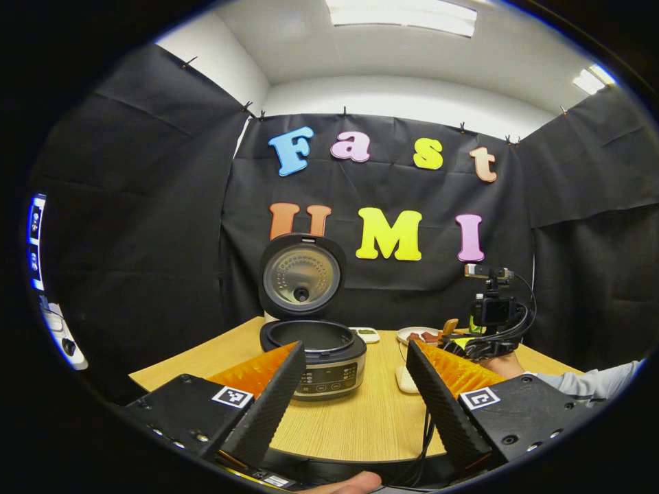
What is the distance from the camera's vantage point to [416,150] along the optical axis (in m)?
1.107

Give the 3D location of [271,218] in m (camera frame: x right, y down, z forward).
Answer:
(-0.313, -0.171, 1.139)

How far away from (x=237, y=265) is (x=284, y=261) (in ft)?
2.389

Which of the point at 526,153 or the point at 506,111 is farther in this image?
the point at 506,111

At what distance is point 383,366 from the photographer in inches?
20.62

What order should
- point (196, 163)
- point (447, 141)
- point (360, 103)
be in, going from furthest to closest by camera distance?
1. point (360, 103)
2. point (447, 141)
3. point (196, 163)

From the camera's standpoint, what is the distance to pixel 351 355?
1.164 ft

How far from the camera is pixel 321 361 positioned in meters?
0.326

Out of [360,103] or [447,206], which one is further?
[360,103]

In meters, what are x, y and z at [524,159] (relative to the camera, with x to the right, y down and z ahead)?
(1.323, -0.733, 0.962)

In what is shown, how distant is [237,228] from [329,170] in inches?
24.23

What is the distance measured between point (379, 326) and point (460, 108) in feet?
6.374

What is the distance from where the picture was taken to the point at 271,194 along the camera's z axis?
1162mm

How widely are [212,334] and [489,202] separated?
1806mm

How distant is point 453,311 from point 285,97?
2130 mm

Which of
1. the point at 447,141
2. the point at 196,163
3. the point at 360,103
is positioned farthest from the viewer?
the point at 360,103

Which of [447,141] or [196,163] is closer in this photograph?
[196,163]

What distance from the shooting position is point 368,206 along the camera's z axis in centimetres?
111.6

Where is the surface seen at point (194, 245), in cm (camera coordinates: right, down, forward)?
(-70.2, -1.0, 98.0)

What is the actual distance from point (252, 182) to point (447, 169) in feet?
3.751

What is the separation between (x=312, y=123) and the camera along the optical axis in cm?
119.4

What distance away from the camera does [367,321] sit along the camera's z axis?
104.2 cm

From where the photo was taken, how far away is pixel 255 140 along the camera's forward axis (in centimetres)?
120.4
